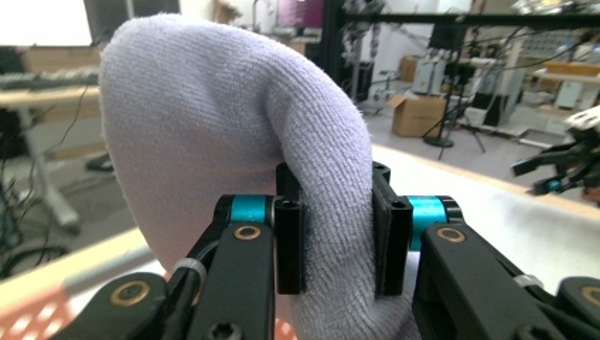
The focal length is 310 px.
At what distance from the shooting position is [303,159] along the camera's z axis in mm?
85

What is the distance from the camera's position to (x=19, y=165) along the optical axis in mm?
1548

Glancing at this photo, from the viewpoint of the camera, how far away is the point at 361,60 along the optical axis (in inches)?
153.38

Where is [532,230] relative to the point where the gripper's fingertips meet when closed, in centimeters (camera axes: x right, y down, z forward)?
(36.9, 9.1, 38.3)

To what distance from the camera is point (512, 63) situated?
311.9cm

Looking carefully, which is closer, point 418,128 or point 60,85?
point 60,85

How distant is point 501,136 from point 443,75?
101.2 cm

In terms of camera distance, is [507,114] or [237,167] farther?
[507,114]

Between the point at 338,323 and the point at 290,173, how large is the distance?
4.2 cm

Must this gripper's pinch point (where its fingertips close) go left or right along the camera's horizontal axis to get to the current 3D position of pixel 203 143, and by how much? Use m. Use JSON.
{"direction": "left", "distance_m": 0.041}

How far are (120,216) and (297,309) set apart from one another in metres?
1.760

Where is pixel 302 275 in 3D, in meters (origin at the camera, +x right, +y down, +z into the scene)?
(0.000, 0.029, 0.083)

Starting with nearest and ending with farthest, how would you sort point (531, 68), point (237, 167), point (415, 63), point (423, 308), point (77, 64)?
point (423, 308)
point (237, 167)
point (77, 64)
point (531, 68)
point (415, 63)

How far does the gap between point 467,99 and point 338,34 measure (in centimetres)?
239.1

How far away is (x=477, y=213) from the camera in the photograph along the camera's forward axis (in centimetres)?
53.6

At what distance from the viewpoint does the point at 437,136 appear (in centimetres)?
286.2

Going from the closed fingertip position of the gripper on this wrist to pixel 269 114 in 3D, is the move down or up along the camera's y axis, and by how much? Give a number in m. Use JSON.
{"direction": "up", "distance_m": 0.024}

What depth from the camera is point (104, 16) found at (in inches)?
61.11

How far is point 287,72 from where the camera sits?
88 mm

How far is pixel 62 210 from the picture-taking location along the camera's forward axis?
1.489 metres

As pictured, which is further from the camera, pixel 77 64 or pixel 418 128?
pixel 418 128

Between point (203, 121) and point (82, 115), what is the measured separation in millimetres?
1974

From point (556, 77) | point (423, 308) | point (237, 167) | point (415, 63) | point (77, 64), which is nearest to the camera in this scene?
point (423, 308)

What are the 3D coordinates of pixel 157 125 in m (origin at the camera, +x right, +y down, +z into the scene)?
(-0.045, -0.014, 0.098)

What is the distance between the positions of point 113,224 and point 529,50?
3874 millimetres

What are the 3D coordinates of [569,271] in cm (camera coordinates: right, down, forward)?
(36.3, 13.6, 41.1)

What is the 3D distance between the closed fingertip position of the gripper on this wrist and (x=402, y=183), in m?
0.555
